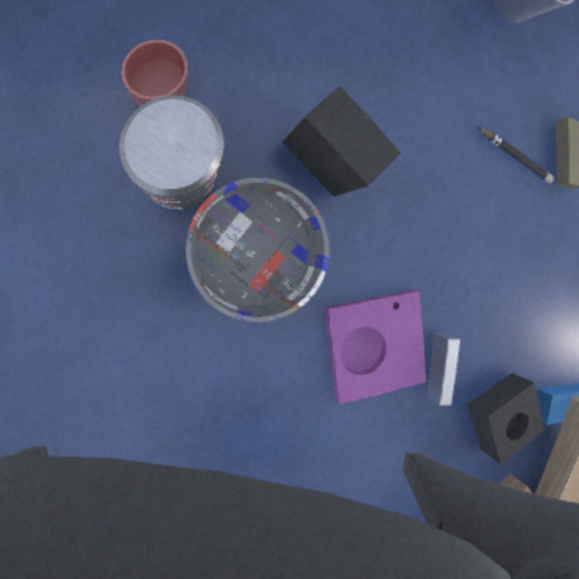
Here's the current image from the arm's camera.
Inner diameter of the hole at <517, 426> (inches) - 1.3 in
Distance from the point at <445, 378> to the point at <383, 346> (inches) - 2.8 in
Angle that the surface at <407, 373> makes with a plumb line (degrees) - 90°
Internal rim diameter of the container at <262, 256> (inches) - 4.2 in
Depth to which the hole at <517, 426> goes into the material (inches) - 0.8 in
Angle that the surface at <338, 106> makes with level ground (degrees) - 0°
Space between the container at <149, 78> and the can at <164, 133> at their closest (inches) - 1.0 in
